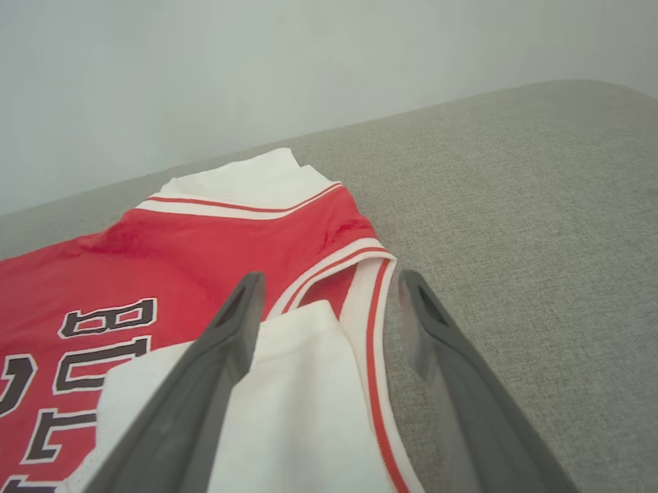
Figure out whether the point at <655, 437> or the point at <92, 413> is nearer the camera. Reply in plain English.

The point at <655, 437> is closest.

The point at <458, 220> and the point at <0, 289>: how much farther off is the second one? No need to be exact. Reply in plain English.

Around 5 centimetres, I think.

Depth to the pale wall at <179, 69>, please. No need to be exact. Reply in plain English.

The depth is 46 centimetres.

the depth at the point at <277, 298>? No need to be exact. Reply in plain English.

The depth is 17 centimetres.

